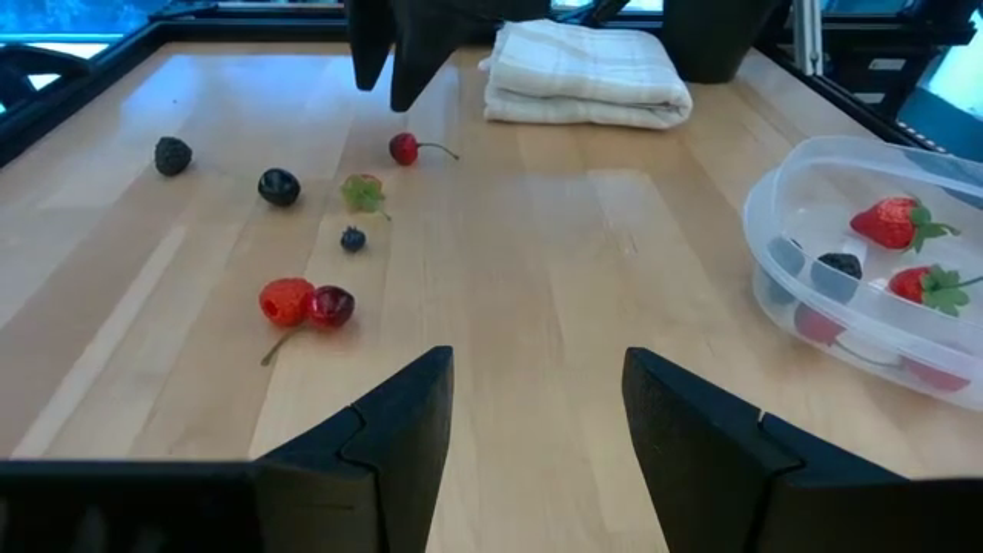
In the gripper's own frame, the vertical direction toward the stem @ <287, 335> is down.
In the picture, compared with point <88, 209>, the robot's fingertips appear lower.
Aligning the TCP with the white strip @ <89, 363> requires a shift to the left.
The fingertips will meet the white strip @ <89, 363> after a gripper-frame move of 201 mm left, 59 mm down and 107 mm forward.
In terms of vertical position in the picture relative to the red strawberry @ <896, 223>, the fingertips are further down.
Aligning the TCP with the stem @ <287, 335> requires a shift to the left.
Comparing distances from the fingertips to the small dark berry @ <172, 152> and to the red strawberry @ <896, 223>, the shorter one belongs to the red strawberry.
